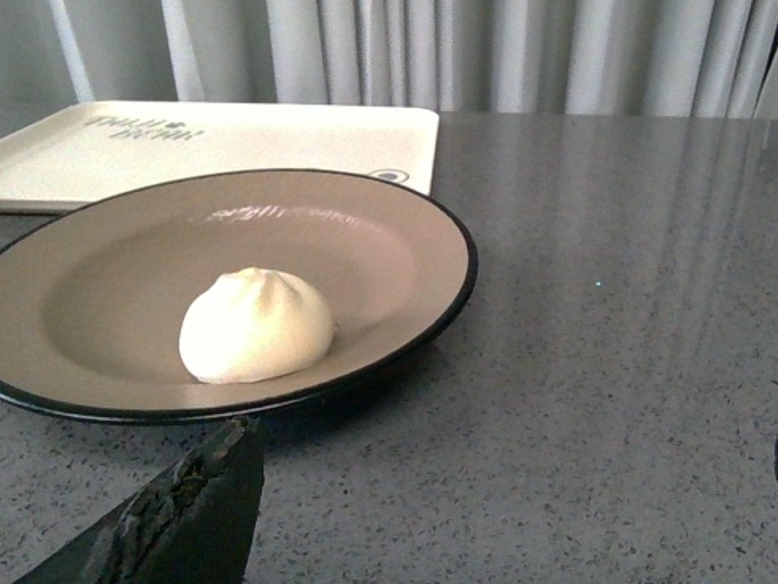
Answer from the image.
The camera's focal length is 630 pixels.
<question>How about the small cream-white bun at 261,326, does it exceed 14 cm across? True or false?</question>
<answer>False.</answer>
